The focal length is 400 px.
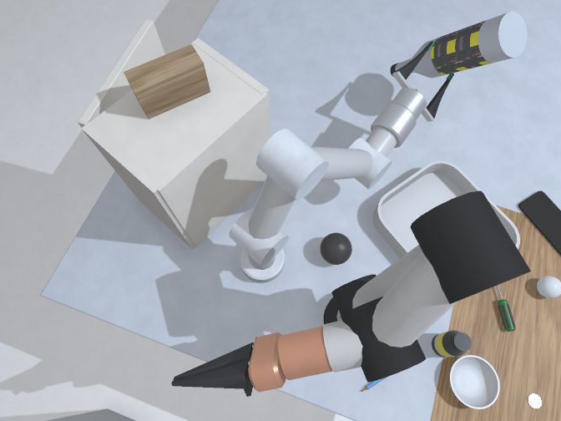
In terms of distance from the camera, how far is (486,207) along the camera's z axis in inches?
14.74

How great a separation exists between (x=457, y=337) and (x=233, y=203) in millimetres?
488

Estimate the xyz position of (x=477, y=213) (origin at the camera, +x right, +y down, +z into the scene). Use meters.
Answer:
(0.184, 0.003, 0.367)

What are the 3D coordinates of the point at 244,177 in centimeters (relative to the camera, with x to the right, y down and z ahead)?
(-7.1, -6.5, 78.3)

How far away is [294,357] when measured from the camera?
1.657 ft

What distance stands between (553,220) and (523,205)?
0.218 feet

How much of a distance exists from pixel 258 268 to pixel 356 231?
0.226 meters

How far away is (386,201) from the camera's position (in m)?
0.862

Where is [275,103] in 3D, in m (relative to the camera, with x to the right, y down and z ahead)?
(-0.013, -0.260, 0.964)

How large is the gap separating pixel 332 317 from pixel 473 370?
280 mm

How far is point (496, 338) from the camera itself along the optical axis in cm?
75.6

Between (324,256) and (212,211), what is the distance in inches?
9.23

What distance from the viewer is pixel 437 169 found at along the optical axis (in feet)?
2.875

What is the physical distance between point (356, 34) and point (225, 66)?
0.541m

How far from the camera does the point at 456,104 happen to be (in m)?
0.966

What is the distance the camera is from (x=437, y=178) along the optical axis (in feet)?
2.901

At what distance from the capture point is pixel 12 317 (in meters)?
1.449

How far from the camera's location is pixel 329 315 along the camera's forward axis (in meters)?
0.739
